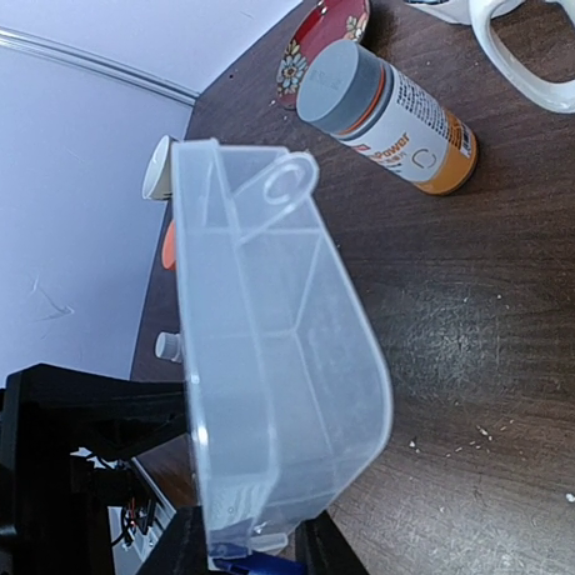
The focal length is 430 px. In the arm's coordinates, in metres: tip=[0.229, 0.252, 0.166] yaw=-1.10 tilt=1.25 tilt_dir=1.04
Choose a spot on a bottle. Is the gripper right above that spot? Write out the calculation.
Bottle: pixel (354, 96)
Spot straight below the gripper: (523, 487)
Offset right in the image ≈ 0.023 m, ignoring height (the point only appears left of the landing spot because of the viewpoint)
Offset up in the image ≈ 0.175 m
Image right, in the arm's axes = (cos(yaw), sin(yaw)) = (cos(-1.10), sin(-1.10)) = (0.454, -0.891)
Image up, in the arm's axes = (-sin(yaw), cos(yaw)) = (0.891, 0.454)
Move = offset right × image right + offset up × image up = 0.023 × (0.454, -0.891) + 0.175 × (0.891, 0.454) = (0.166, 0.059) m
Goal = tip + move = (0.229, 0.252) + (0.166, 0.059) = (0.395, 0.311) m
Distance to move = √(0.166² + 0.059²) = 0.176 m
Lined up (within 0.02 m)? 0.176 ≥ 0.02, so no
